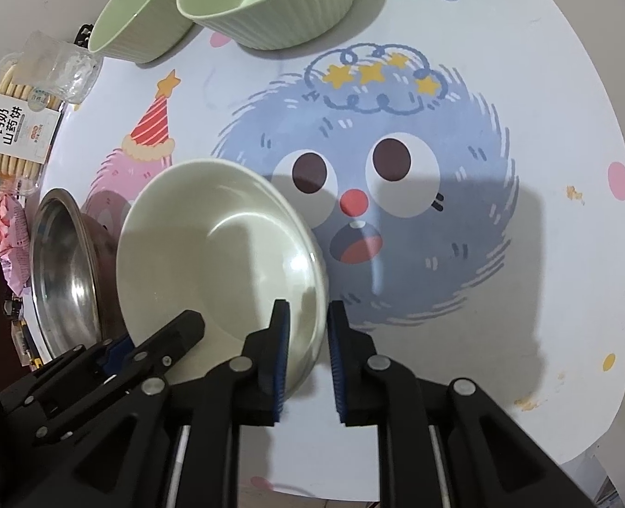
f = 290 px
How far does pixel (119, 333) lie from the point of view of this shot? 16.4cm
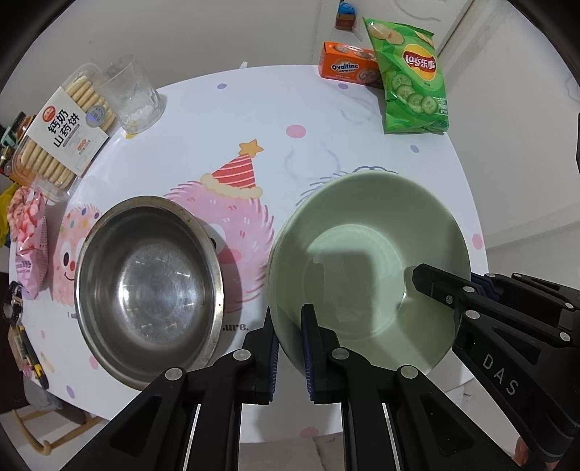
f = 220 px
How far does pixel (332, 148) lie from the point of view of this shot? 25.3cm
